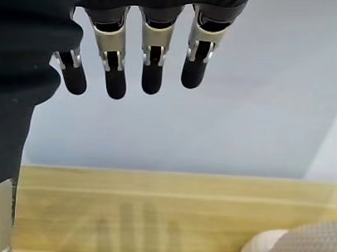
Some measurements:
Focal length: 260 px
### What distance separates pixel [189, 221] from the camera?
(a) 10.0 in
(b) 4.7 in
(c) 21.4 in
b

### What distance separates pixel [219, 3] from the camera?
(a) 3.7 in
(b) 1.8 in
a

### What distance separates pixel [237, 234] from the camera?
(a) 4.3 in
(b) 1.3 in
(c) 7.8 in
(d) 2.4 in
a

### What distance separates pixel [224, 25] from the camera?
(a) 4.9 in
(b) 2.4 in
a

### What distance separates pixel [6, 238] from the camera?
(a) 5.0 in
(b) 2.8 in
b

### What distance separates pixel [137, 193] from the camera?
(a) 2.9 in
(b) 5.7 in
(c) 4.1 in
b

